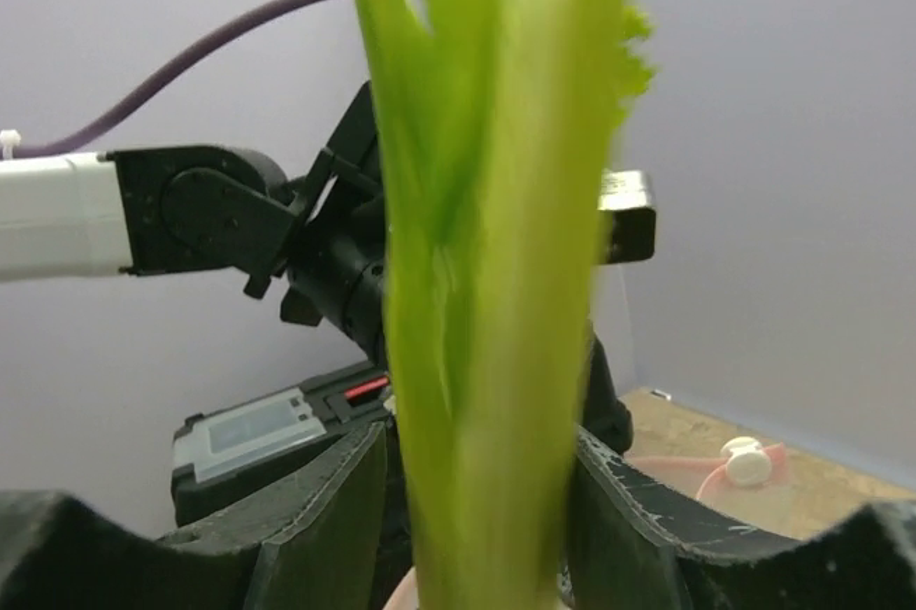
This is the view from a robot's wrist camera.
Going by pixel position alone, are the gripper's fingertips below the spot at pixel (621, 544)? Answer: No.
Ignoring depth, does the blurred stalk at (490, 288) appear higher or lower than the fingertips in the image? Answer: The blurred stalk at (490, 288) is higher in the image.
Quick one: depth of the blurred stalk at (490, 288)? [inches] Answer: Relative to the camera, the blurred stalk at (490, 288) sits at a depth of 4.0 inches.
